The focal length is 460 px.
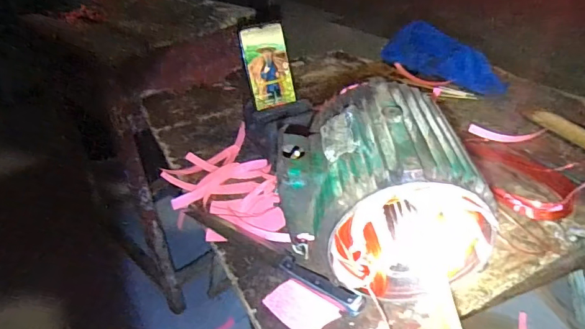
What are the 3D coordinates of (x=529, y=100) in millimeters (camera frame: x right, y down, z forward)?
(453, -122, 871)

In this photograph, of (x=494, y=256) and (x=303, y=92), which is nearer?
(x=494, y=256)

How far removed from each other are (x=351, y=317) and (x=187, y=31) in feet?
2.36

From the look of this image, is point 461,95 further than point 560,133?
Yes

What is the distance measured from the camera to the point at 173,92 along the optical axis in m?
1.01

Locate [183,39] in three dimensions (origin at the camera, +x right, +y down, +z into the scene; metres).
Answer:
(-0.237, -0.272, 0.991)

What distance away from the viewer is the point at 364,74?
1037 mm

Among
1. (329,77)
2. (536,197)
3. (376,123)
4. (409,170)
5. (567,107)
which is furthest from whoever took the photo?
(329,77)

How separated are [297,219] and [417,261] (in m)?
0.15

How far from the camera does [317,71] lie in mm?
1047

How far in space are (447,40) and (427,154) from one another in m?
0.61

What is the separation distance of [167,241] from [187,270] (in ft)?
0.41

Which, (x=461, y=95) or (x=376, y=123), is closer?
(x=376, y=123)

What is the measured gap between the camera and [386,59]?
3.391 ft

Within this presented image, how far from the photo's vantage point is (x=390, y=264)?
0.52 m

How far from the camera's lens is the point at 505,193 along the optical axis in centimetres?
62.6

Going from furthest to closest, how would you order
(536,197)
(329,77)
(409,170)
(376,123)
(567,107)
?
(329,77) → (567,107) → (536,197) → (376,123) → (409,170)

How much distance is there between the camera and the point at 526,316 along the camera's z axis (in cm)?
115.5

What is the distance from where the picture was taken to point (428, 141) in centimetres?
46.2

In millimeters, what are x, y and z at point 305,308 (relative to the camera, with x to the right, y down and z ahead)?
(14, 163, 517)

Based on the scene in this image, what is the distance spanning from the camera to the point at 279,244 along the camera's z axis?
0.60 metres

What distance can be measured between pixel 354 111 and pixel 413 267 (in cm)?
19.2

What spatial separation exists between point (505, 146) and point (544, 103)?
197 millimetres
